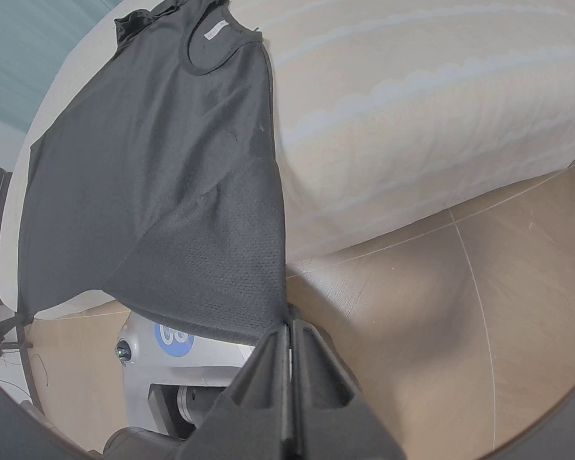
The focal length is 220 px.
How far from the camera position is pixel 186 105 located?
167 millimetres

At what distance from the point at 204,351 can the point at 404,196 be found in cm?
34.3

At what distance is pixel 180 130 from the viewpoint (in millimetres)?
163

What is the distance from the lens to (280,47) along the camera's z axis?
0.155m

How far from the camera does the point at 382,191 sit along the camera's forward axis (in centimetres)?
16.7

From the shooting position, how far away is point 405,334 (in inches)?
17.56

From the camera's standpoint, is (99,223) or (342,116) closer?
(342,116)

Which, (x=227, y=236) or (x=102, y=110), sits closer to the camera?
(x=227, y=236)

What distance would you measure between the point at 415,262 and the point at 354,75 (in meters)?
0.474

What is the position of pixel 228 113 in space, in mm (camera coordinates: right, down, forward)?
(-44, -87, 146)

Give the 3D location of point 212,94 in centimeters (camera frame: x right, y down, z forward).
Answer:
(-6.3, -11.3, 15.6)

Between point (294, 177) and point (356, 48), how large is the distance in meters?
0.117

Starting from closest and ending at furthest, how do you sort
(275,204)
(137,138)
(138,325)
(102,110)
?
(275,204)
(137,138)
(102,110)
(138,325)

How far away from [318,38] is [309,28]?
0.078ft

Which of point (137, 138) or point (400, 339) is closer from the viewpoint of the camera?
point (137, 138)

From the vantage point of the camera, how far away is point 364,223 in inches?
8.54

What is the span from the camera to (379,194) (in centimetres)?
16.9

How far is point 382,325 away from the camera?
18.46 inches

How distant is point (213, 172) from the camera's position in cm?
14.8

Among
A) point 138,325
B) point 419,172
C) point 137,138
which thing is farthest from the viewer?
point 138,325

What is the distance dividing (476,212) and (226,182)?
60.2 centimetres

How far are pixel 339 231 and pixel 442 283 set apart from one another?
1.331ft

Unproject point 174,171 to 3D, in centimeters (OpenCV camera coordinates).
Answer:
(-8.9, -4.5, 15.4)
